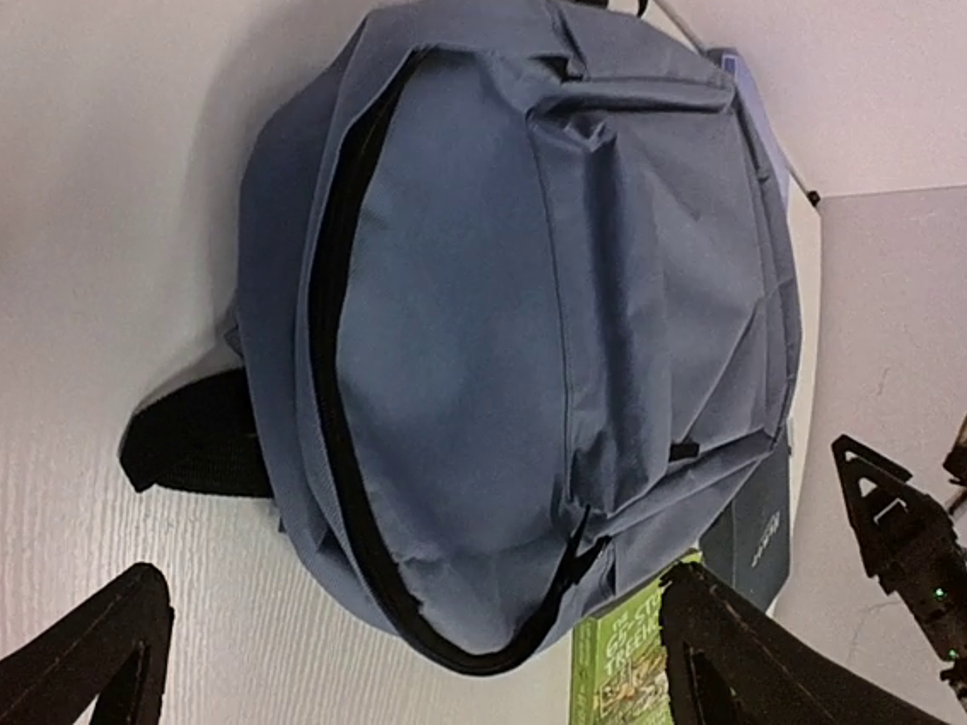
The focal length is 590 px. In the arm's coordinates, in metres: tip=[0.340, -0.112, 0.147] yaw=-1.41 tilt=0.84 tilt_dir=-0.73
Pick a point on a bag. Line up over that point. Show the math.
Bag: at (517, 294)
Spot straight below the gripper: (168, 457)
Gap right in the image ≈ 0.151 m
Gap up in the image ≈ 0.066 m
Image right, in the arm's axes = (cos(yaw), sin(yaw)) = (cos(-1.41), sin(-1.41)) = (0.160, -0.987)
Image up, in the arm's axes = (-sin(yaw), cos(yaw)) = (0.987, 0.160)
Move = gap right × image right + gap up × image up = 0.151 × (0.160, -0.987) + 0.066 × (0.987, 0.160) = (0.089, -0.138) m
Goal = tip + move = (0.340, -0.112) + (0.089, -0.138) = (0.429, -0.250) m
Distance to move = √(0.089² + (-0.138)²) = 0.164 m
Already lined up (within 0.02 m)? 0.164 ≥ 0.02, so no
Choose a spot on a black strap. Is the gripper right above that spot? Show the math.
Black strap: at (191, 442)
Spot straight below the gripper: (168, 457)
Gap right in the image ≈ 0.009 m
Gap up in the image ≈ 0.005 m
Image right, in the arm's axes = (cos(yaw), sin(yaw)) = (cos(-1.41), sin(-1.41)) = (0.160, -0.987)
Image up, in the arm's axes = (-sin(yaw), cos(yaw)) = (0.987, 0.160)
Move = gap right × image right + gap up × image up = 0.009 × (0.160, -0.987) + 0.005 × (0.987, 0.160) = (0.006, -0.008) m
Goal = tip + move = (0.340, -0.112) + (0.006, -0.008) = (0.346, -0.120) m
Distance to move = √(0.006² + (-0.008)²) = 0.010 m
Lined up (within 0.02 m)? 0.010 < 0.02, so yes
